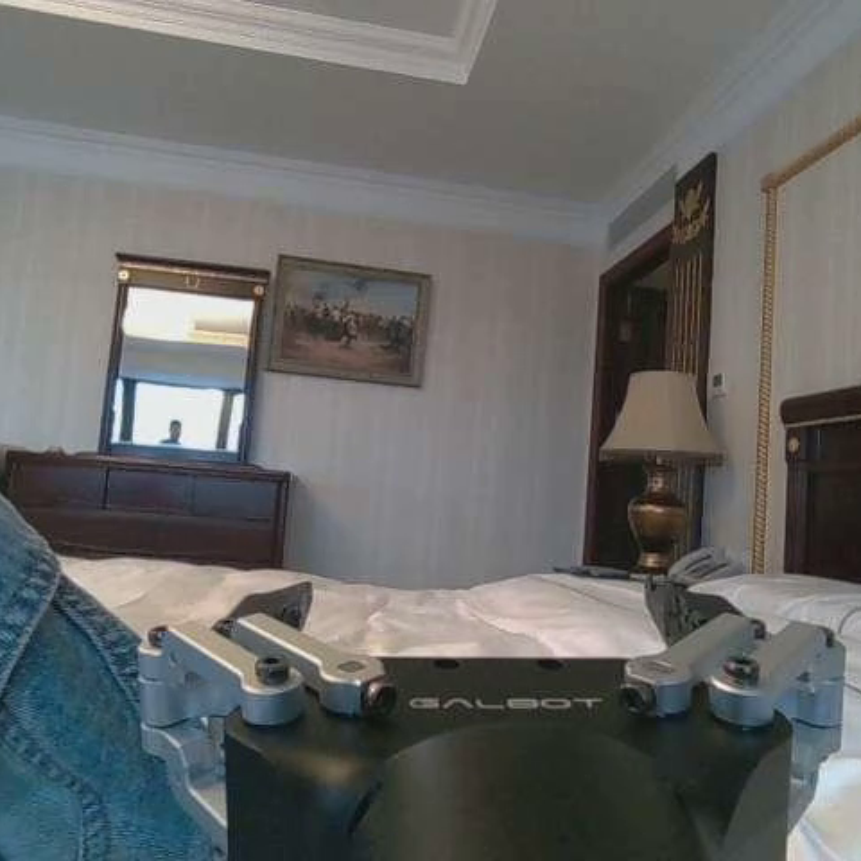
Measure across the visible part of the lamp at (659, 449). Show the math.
Real size: about 58.2 cm
Endpoints: (635, 373), (684, 527)
Size in the image = sqrt((684 - 635)^2 + (527 - 373)^2) = 162 px
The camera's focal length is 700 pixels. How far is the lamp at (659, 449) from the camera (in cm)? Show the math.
Distance from the camera = focal length * real size / size in the image = 700 * 58.2 / 162 = 251.5 cm
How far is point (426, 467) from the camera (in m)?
3.708
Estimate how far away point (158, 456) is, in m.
3.443
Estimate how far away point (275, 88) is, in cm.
300.9
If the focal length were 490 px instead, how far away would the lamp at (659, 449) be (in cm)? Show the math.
Distance from the camera = focal length * real size / size in the image = 490 * 58.2 / 162 = 176.0 cm
